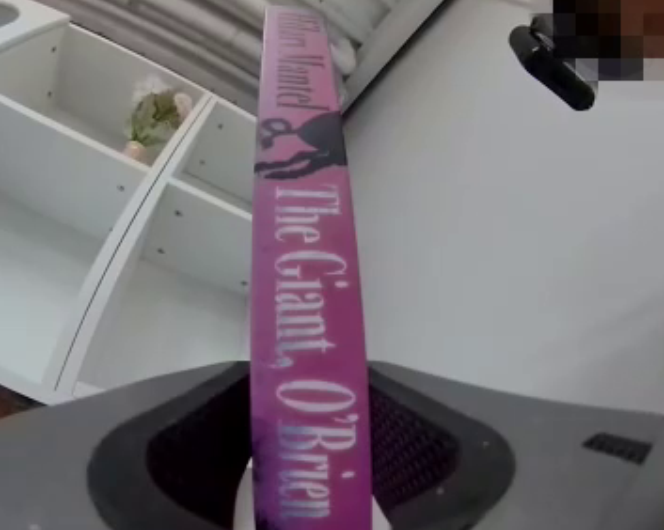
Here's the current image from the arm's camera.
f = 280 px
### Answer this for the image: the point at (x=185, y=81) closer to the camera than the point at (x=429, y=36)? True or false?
True.

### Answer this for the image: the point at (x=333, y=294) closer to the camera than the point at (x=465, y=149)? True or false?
True.

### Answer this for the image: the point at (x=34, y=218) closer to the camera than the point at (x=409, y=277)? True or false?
True.

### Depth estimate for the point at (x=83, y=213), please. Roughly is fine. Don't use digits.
Forty centimetres.

